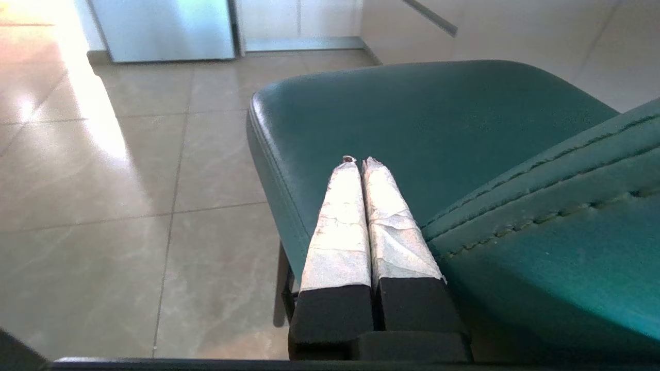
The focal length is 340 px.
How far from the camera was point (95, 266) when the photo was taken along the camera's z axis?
0.876 meters

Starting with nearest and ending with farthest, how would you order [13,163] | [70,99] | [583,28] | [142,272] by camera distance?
1. [583,28]
2. [142,272]
3. [13,163]
4. [70,99]

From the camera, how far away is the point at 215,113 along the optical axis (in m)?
1.478

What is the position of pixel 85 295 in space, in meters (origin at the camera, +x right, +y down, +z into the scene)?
(-0.600, 0.258, 0.815)

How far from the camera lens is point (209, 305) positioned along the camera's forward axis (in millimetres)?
828

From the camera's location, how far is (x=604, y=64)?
63.6 centimetres

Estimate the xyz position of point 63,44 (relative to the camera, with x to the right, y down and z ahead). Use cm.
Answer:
(-152.2, -83.7, 188.9)

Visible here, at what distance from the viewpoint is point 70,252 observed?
90.1 centimetres

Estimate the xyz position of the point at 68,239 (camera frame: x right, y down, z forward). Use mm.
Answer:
(-735, 138, 931)

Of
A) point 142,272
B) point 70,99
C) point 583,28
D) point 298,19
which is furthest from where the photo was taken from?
point 298,19

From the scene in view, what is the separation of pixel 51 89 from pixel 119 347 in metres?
1.389

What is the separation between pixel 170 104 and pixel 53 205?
0.666 meters

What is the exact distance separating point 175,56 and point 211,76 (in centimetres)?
21.3

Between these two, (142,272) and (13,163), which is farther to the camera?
(13,163)

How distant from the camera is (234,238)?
98.7cm

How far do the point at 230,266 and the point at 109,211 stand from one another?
0.440 metres

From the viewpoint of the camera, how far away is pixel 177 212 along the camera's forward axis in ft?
3.421

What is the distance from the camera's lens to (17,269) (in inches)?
33.47

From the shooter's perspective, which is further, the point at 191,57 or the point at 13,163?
the point at 191,57

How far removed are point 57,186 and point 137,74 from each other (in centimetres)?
85.6

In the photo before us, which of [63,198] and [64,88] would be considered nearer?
[63,198]

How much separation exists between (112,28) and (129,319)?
1459 millimetres

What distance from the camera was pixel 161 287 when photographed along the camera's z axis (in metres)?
0.851
